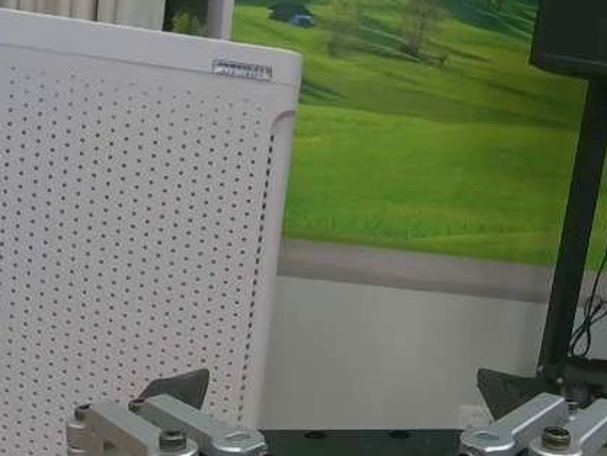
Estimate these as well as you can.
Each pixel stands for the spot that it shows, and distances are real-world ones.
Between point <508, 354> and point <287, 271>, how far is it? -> 1.8 feet
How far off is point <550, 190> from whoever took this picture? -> 4.2 feet
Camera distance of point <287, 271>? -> 4.1 feet
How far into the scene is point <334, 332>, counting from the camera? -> 4.2 feet
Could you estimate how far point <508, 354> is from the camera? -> 4.3 feet
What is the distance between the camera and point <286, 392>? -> 4.2 feet
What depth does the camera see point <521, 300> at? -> 4.3 feet
